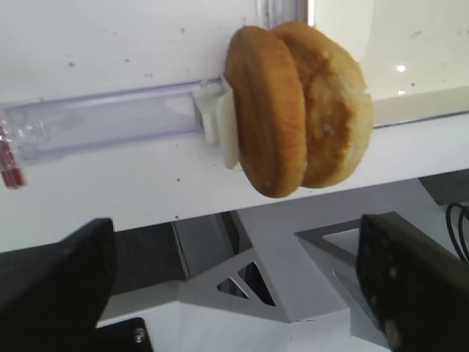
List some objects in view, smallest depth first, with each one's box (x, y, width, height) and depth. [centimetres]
brown bread bun: [225, 26, 81, 171]; 14.7 cm
brown bread bun: [272, 22, 101, 166]; 16.0 cm
white plastic tray: [0, 0, 469, 251]; 20.0 cm
clear plastic tube: [1, 78, 220, 85]; 21.6 cm

